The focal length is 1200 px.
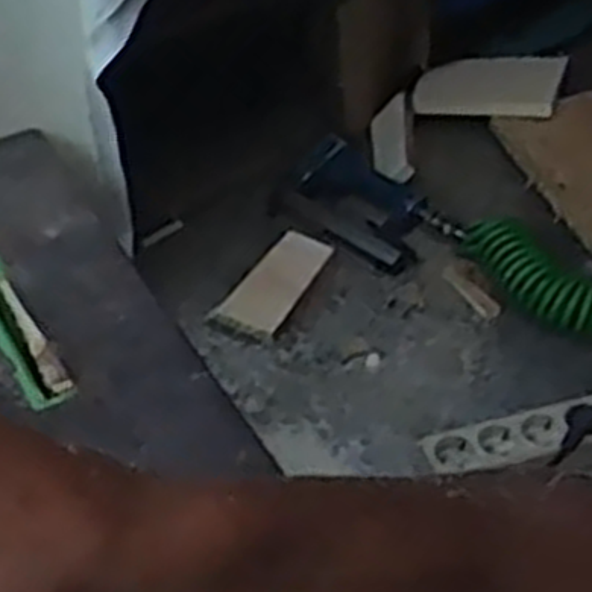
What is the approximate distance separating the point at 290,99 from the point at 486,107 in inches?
9.31

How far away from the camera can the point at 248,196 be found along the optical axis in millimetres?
1337

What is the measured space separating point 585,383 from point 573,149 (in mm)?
303

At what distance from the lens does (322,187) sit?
133.7 cm

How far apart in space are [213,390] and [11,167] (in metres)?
0.35

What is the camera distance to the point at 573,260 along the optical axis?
125.8 cm

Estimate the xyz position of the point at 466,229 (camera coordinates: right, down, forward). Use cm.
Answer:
(18.2, -7.0, 127.4)

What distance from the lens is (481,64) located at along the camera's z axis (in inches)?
54.82

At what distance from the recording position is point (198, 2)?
4.007 ft

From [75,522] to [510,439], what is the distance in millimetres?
853

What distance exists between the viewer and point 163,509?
0.907ft

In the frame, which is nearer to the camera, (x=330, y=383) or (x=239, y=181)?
(x=330, y=383)

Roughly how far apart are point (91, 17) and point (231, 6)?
0.31 metres

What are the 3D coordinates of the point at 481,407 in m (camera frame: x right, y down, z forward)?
(0.179, 0.107, 1.142)

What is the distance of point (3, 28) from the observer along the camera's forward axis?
3.460 feet

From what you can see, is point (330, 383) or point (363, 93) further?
point (363, 93)

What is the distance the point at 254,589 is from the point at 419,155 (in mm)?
1120

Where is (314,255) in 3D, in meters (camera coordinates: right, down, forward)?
(0.021, -0.043, 1.294)

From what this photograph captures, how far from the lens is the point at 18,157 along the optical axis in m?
1.12

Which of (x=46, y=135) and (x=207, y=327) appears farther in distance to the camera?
(x=207, y=327)

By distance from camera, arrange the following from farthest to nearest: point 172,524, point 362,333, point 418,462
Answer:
1. point 362,333
2. point 418,462
3. point 172,524

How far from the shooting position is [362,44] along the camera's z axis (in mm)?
1356

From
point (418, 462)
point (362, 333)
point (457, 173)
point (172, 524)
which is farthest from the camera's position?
point (457, 173)
